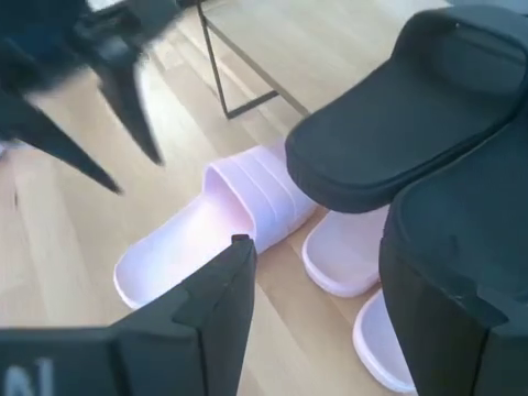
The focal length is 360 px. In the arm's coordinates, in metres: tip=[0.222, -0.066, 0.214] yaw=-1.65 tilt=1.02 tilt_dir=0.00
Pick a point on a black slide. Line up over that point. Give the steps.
Black slide: at (438, 98)
Where the gripper would land: (335, 391)
Gap right in the image ~ 0.080 m
Gap up in the image ~ 0.144 m
Image right, in the arm's axes = (cos(yaw), sin(yaw)) = (cos(-1.65), sin(-1.65)) = (-0.079, -0.997)
Image up, in the arm's axes = (-sin(yaw), cos(yaw)) = (0.997, -0.079)
Move = gap right * image right + gap up * image up = 0.080 * (-0.079, -0.997) + 0.144 * (0.997, -0.079) = (0.137, -0.091) m
New position = tip + move = (0.222, -0.066) + (0.137, -0.091) = (0.359, -0.157) m
Distance to move = sqrt(0.137**2 + (-0.091)**2) = 0.164 m
Lined up already (within 0.02 m)? 0.164 >= 0.02, so no
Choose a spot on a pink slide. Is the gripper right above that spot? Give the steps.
Pink slide: at (252, 202)
Where the gripper would land: (335, 391)
Gap right in the image ~ -0.072 m
Gap up in the image ~ 0.167 m
Image right, in the arm's axes = (cos(yaw), sin(yaw)) = (cos(-1.65), sin(-1.65)) = (-0.079, -0.997)
Image up, in the arm's axes = (-sin(yaw), cos(yaw)) = (0.997, -0.079)
Move = gap right * image right + gap up * image up = -0.072 * (-0.079, -0.997) + 0.167 * (0.997, -0.079) = (0.172, 0.059) m
New position = tip + move = (0.222, -0.066) + (0.172, 0.059) = (0.394, -0.007) m
Distance to move = sqrt(0.172**2 + 0.059**2) = 0.182 m
Lined up (within 0.02 m)? 0.182 >= 0.02, so no
